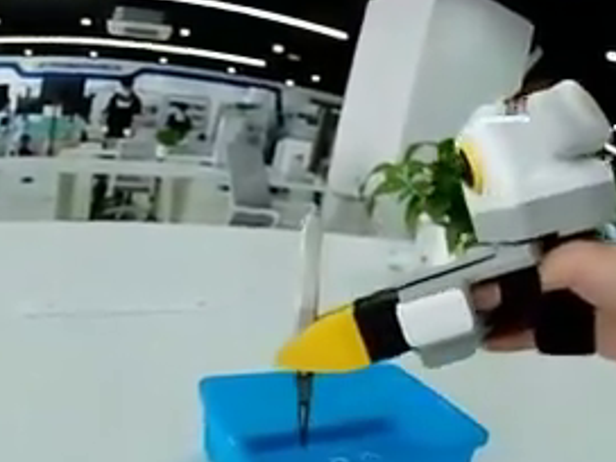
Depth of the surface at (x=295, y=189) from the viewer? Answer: Close to 124.1in.
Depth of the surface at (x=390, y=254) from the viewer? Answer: Close to 44.9in.
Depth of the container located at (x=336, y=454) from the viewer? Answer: Close to 12.8in.
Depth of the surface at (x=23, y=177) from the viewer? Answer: Close to 86.4in.
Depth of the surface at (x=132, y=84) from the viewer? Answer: Close to 188.7in.
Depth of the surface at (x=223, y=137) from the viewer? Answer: Close to 126.3in.
